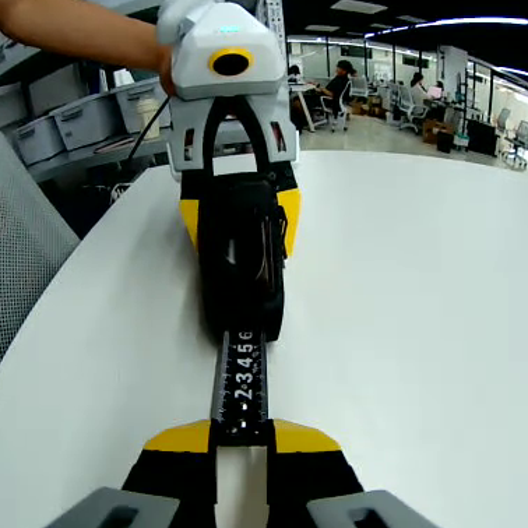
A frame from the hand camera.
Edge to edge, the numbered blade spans 2.4 centimeters.
